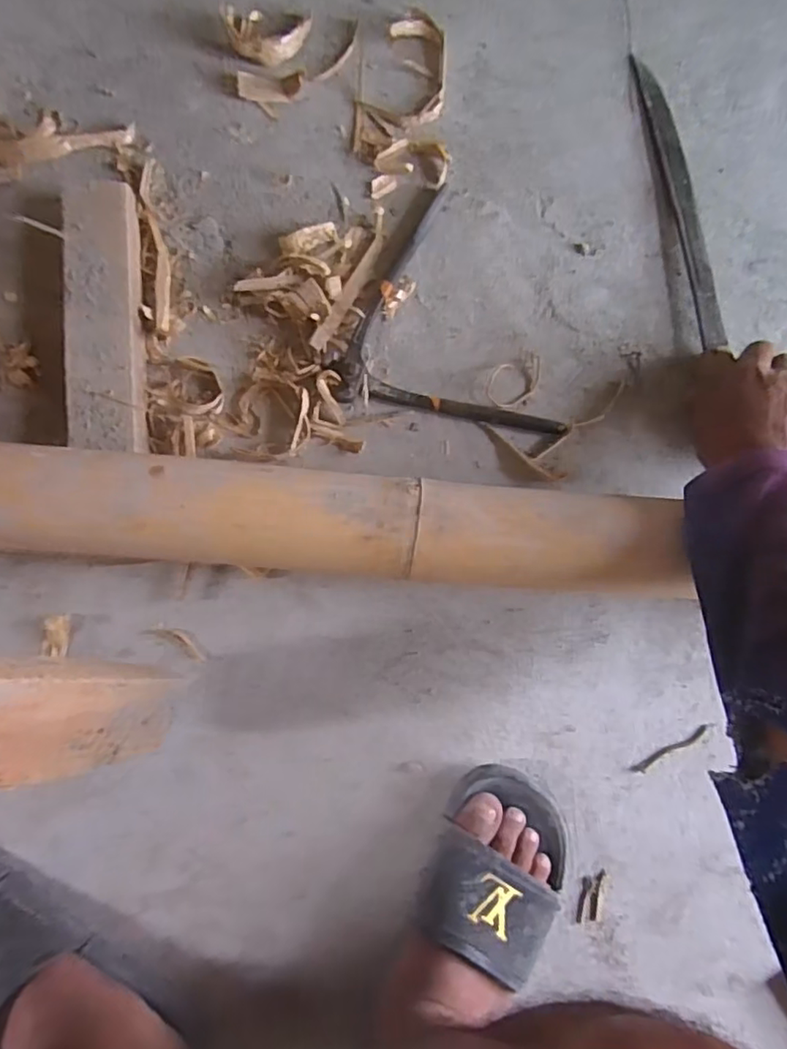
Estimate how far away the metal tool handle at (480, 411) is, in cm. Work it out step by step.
Edge pixels: (368, 390), (565, 433)
Physical span ≈ 17.9 cm
Apparent span = √((565 − 368)² + (433 − 390)²) = 202 px
Focal length ≈ 580 px
Depth = focal length × physical span ÷ apparent span = 580 × 17.9 ÷ 202 = 51.4 cm
